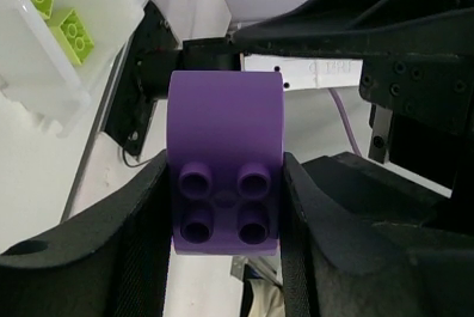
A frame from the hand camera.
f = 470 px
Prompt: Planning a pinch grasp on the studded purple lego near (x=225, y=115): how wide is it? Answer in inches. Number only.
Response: 1.2

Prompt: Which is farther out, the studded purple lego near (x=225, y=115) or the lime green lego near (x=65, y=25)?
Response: lime green lego

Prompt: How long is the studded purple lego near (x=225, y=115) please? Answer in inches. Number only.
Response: 2.1

